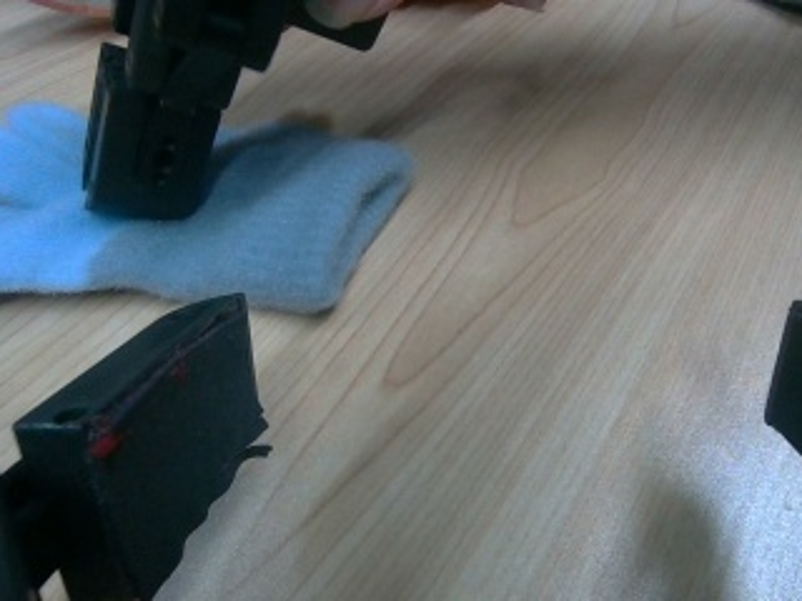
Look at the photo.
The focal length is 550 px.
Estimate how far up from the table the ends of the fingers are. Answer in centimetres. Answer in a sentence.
The tool tip's height over the table is 1.6 cm.
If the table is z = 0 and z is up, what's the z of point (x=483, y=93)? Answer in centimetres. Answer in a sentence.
Relative to the table, the height of point (x=483, y=93) is 0.0 cm.
